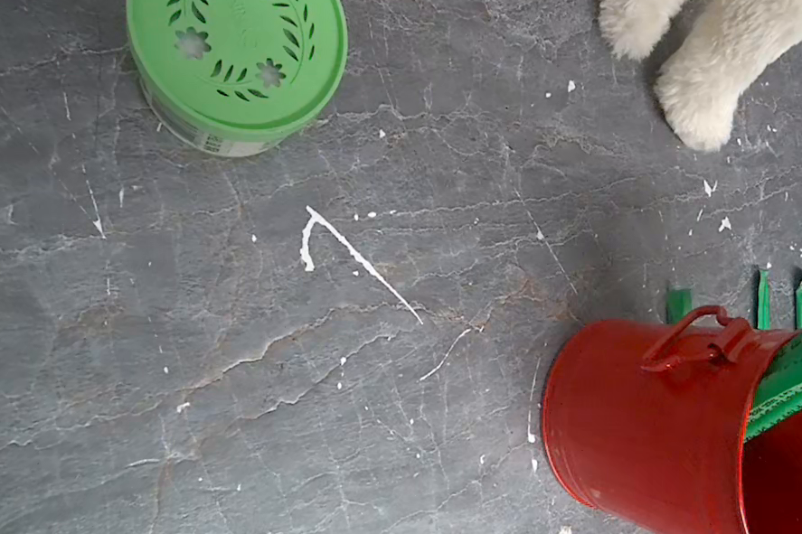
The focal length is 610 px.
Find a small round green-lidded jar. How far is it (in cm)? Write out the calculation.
Location: (236, 23)
Opposite edges: (133, 56), (340, 5)
Size in pixels = √((340 - 133)² + (56 - 5)²) = 213 px
Physical size ≈ 6.7 cm
Depth = focal length × physical size / size in pixels = 610 × 6.7 / 213 = 19.2 cm
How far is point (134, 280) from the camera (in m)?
0.22
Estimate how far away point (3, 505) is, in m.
0.20
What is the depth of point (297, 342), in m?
0.25
